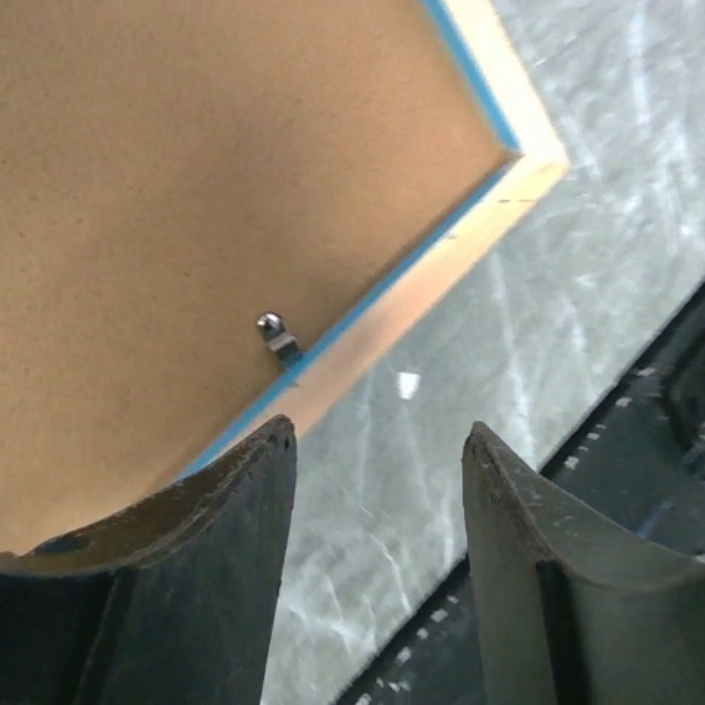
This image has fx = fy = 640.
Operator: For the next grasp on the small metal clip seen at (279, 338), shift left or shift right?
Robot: left
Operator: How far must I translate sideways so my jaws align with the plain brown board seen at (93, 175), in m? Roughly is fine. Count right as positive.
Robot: -0.08
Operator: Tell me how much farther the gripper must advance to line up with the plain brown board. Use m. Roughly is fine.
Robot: 0.06
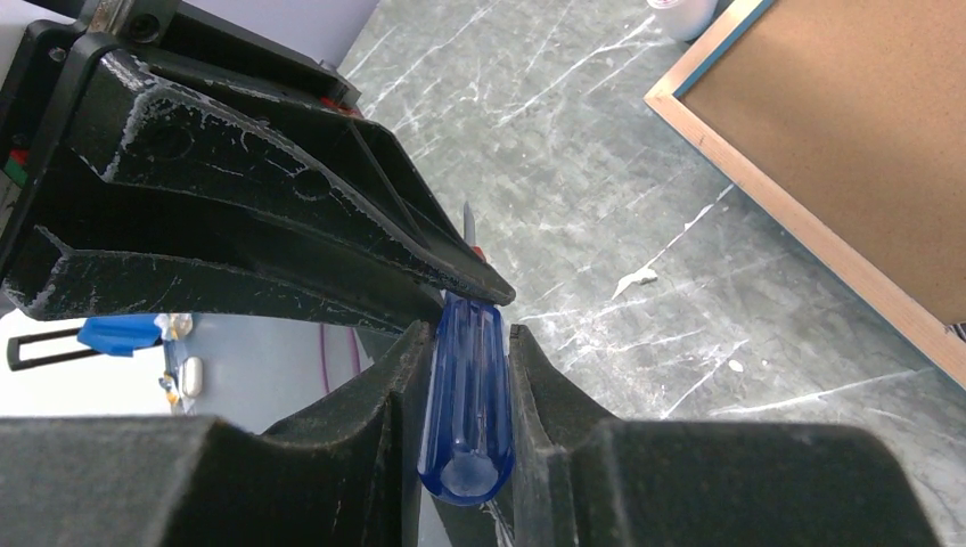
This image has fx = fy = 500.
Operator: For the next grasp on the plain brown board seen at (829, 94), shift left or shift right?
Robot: right
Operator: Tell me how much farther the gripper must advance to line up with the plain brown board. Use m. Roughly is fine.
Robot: 0.17
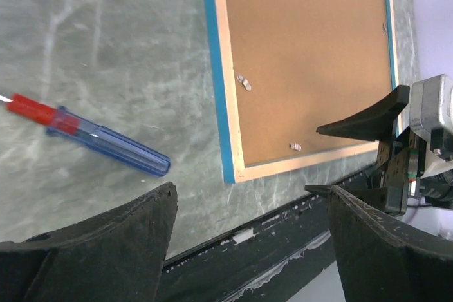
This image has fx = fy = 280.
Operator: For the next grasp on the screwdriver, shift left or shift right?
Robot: left
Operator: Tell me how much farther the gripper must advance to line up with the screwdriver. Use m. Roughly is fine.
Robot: 0.06
